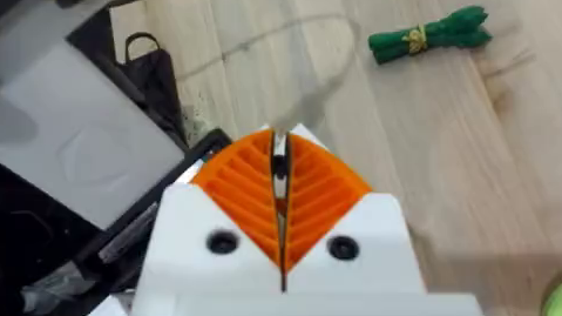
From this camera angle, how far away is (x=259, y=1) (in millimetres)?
453

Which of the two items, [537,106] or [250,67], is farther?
[250,67]

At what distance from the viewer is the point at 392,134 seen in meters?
0.386

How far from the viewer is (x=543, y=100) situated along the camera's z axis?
1.158ft

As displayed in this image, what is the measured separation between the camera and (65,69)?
6.80 inches

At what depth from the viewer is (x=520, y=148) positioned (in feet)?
1.157

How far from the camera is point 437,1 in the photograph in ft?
1.289

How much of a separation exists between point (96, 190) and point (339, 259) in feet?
0.451

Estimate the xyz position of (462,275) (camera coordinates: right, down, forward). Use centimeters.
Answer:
(14.5, 9.4, 35.1)

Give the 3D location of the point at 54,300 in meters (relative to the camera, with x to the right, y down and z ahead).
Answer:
(-0.741, 0.464, 1.417)

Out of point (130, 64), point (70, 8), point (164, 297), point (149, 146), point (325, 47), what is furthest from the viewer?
point (130, 64)

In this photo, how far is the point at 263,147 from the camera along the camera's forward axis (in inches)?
6.55

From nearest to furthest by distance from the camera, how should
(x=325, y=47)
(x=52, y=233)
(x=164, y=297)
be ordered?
(x=164, y=297) → (x=325, y=47) → (x=52, y=233)

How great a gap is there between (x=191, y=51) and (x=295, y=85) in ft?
0.426

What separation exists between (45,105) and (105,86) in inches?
0.97

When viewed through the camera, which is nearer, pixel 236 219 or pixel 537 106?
pixel 236 219

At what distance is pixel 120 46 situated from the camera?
499 mm

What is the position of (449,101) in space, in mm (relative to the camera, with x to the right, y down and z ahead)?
(147, -49, 376)

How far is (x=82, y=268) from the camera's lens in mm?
221

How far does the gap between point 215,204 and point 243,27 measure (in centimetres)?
35.9

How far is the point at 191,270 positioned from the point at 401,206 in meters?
0.294

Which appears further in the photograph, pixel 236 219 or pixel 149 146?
pixel 149 146

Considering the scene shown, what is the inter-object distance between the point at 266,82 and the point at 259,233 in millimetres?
323
